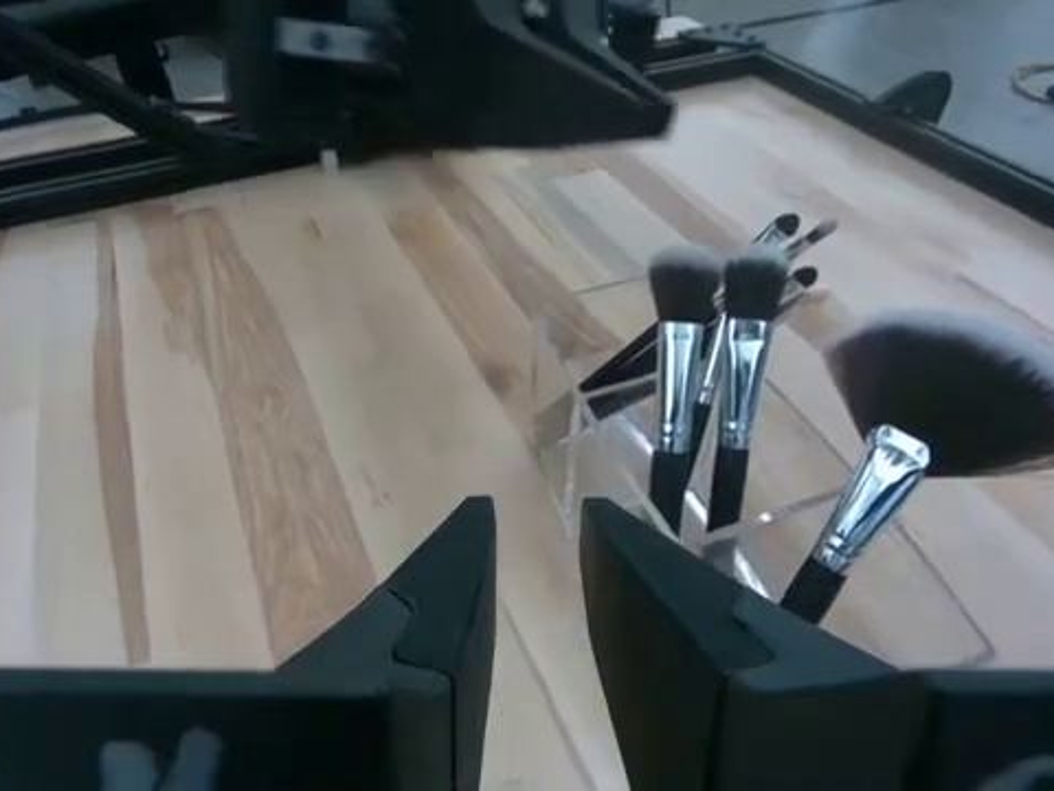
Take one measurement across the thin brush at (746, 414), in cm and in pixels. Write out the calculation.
Actual size ≈ 9.2 cm
Endpoints: (739, 517), (759, 247)
Apparent size = sqrt((759 - 739)^2 + (517 - 247)^2) = 271 px
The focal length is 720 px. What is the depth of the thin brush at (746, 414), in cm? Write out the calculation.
Distance = focal length * actual size / apparent size = 720 * 9.2 / 271 = 24.4 cm
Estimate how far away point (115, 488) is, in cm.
32.3
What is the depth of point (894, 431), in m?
0.196
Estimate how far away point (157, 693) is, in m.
0.036
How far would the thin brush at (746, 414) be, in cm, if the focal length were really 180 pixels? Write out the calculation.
Distance = focal length * actual size / apparent size = 180 * 9.2 / 271 = 6.1 cm
